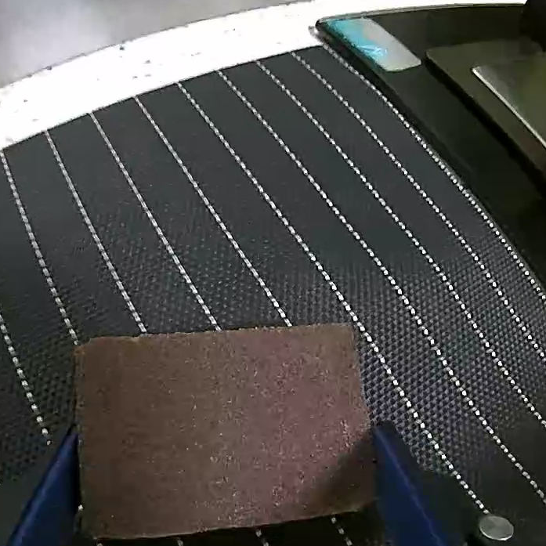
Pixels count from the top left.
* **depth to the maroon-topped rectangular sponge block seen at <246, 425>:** 11 centimetres
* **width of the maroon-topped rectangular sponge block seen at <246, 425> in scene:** 5 centimetres
